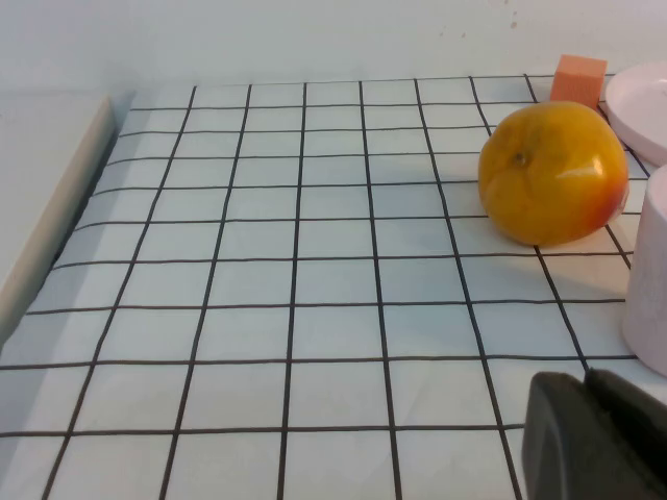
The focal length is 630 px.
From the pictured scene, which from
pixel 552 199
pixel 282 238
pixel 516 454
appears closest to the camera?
pixel 516 454

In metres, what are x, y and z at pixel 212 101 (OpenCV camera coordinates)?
(-0.110, -0.139, 0.568)

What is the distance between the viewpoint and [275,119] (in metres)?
0.54

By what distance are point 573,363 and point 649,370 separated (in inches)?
1.47

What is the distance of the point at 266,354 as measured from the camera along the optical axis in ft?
1.11

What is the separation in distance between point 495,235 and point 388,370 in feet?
0.44

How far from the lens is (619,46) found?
0.59m

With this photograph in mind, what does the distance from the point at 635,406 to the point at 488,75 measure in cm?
54.8

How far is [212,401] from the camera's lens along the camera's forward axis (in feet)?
1.03

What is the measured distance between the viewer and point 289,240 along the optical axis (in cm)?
41.2

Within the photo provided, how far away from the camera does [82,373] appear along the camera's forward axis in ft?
1.08

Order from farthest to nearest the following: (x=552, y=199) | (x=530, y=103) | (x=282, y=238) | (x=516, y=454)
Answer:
(x=530, y=103) > (x=282, y=238) > (x=552, y=199) > (x=516, y=454)

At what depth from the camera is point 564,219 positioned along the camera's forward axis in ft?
1.18

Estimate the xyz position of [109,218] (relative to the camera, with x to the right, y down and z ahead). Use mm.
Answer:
(-154, -26, 435)

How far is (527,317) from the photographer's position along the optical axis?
0.35 metres

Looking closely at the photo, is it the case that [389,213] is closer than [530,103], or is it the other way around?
[389,213]

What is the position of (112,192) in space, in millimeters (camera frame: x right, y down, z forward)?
(-161, -46, 458)

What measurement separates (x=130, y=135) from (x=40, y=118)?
3.40 inches

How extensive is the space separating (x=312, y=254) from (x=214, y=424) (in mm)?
134

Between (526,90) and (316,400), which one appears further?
(526,90)

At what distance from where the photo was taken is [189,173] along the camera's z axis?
0.48 meters

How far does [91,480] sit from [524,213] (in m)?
0.26

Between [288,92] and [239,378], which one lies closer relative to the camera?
[239,378]
